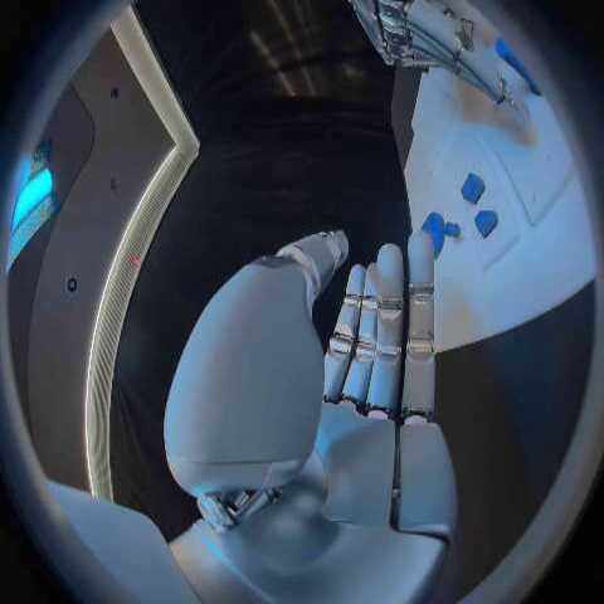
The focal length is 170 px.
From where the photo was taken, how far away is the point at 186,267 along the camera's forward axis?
94.6 centimetres

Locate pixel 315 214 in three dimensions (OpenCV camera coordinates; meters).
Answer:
(0.064, -0.372, 0.861)

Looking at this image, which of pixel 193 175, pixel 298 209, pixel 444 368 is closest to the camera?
pixel 444 368

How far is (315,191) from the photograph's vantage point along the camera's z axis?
0.901m

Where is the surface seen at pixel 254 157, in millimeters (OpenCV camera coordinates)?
(-371, -881, 1094)

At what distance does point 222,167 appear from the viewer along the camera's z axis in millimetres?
1154

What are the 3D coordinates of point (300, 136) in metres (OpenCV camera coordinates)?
(-0.024, -1.011, 1.065)

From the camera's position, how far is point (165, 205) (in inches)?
47.75

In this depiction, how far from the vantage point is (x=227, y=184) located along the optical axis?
107.4 cm

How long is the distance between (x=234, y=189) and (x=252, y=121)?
73.2cm

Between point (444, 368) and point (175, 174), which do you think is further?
point (175, 174)

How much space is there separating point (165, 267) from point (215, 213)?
503 mm

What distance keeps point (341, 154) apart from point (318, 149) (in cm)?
16.5

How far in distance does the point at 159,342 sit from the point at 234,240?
0.710m

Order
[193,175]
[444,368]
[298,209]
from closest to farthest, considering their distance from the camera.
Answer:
[444,368] < [298,209] < [193,175]

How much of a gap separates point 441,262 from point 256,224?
91.2 centimetres

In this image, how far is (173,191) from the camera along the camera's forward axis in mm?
1256

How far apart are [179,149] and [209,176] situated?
687 mm

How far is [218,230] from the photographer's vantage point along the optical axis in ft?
3.160

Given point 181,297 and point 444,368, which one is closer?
point 444,368

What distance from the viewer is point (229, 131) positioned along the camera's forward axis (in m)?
1.310

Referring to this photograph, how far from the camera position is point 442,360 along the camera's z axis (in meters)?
0.174
